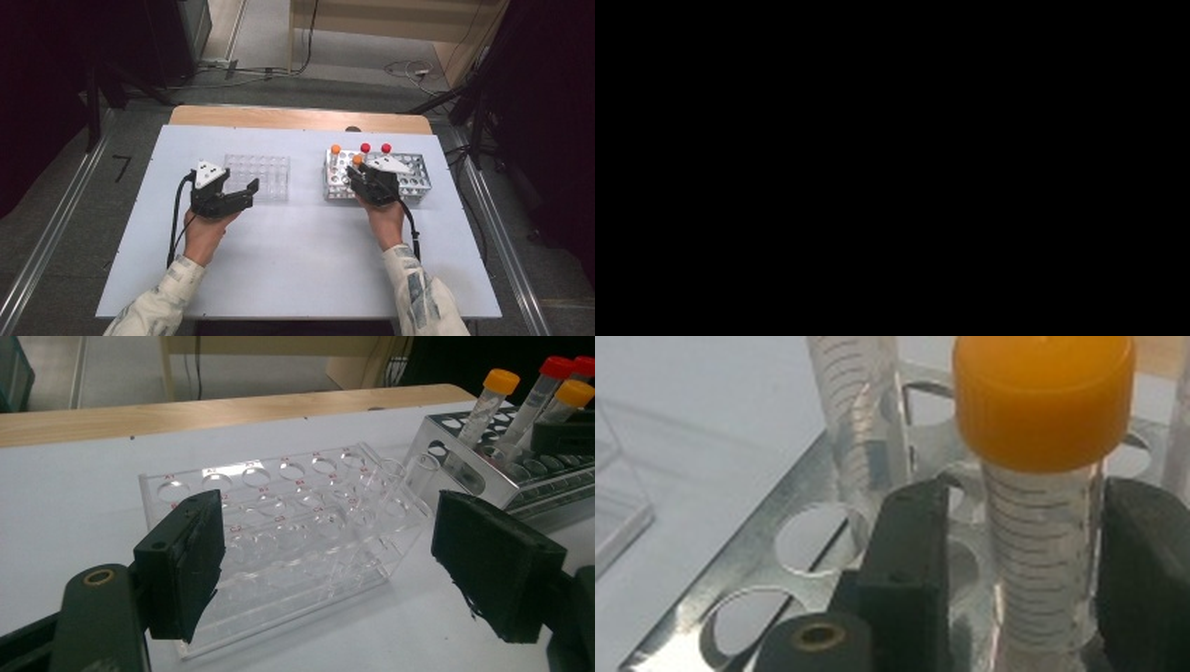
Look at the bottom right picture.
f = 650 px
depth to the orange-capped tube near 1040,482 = 76 mm
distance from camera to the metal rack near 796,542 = 137 mm
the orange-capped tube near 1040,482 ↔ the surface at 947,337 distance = 254 mm
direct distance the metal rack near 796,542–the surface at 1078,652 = 62 mm
